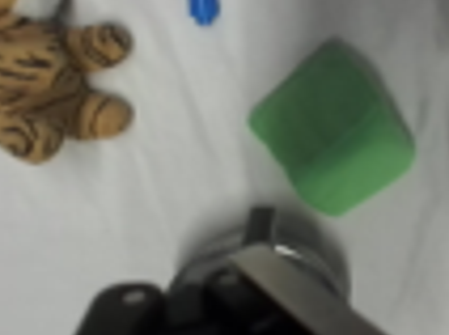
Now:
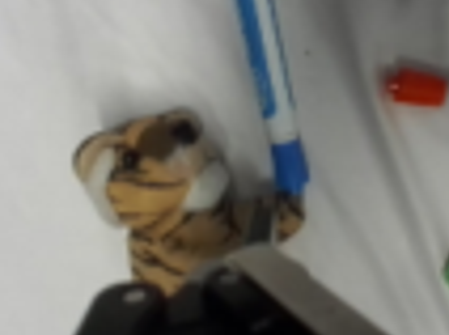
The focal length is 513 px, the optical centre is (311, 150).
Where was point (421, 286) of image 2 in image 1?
[232, 131]
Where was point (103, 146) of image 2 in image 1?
out of view
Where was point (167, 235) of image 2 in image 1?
out of view
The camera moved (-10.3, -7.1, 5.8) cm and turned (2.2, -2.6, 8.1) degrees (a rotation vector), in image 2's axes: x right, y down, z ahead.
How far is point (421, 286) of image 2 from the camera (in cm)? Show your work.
In image 1: (232, 131)
Lens distortion: small
Without the rotation = (232, 131) rotated by (-2.2, 2.6, -8.1) degrees = (255, 160)
Shift in x = 255 - 421 = -166 px
Pixels from centre = 255 - 311 = -56 px
Depth = (focal length * move right - pixels from centre * move ahead) / shift = (513 * (-10.3) - (-56) * 5.8) / (-166) = (-5283.9 - (-324.8)) / (-166) = -4959.1 / (-166) = 29.9 cm
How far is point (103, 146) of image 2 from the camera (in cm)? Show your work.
In image 1: out of view, so can't triangulate
Estimated depth ≈ 23.0 cm
